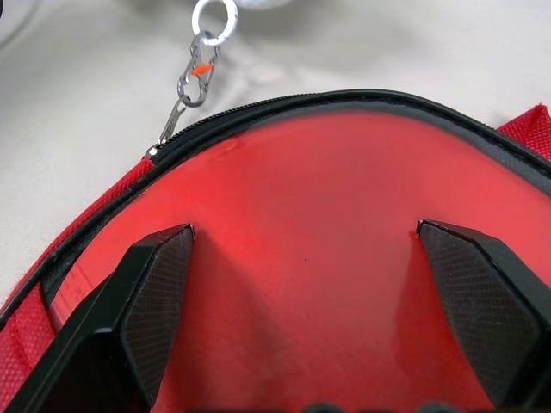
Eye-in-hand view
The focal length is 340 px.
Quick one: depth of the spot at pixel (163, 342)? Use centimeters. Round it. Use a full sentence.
The estimated depth of the spot at pixel (163, 342) from the camera is 7 cm.
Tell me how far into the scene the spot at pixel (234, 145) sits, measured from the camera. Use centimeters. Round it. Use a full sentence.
In camera coordinates, the spot at pixel (234, 145) has a depth of 11 cm.
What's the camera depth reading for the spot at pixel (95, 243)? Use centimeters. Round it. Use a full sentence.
The camera's distance to the spot at pixel (95, 243) comes out to 10 cm.
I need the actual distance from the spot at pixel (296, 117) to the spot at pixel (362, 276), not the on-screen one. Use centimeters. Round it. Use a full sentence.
The distance of the spot at pixel (296, 117) from the spot at pixel (362, 276) is about 6 cm.
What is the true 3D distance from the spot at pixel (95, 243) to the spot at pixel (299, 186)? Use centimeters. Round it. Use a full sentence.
A straight line from the spot at pixel (95, 243) to the spot at pixel (299, 186) would be 6 cm long.
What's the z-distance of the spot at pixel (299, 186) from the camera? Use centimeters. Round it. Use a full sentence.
From the lens, the spot at pixel (299, 186) is about 11 cm away.
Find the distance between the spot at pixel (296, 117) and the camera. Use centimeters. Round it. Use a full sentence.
In camera coordinates, the spot at pixel (296, 117) has a depth of 12 cm.
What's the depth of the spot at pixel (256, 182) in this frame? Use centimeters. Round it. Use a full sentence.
The range from the camera to the spot at pixel (256, 182) is 11 cm.
